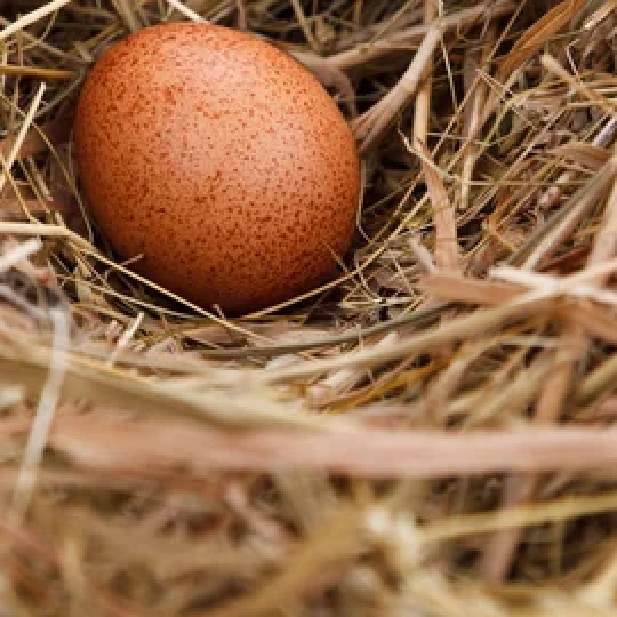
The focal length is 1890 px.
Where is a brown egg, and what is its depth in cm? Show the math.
Pixel: (215, 165)
Edges: (106, 53), (327, 277)
Span in pixels = √((327 − 106)² + (277 − 53)²) = 315 px
Actual span ≈ 5.4 cm
Distance from the camera = focal length × actual span ÷ span in pixels = 1890 × 5.4 ÷ 315 = 32.4 cm
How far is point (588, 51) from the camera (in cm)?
32.4
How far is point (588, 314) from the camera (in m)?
0.269
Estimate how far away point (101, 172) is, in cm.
32.6
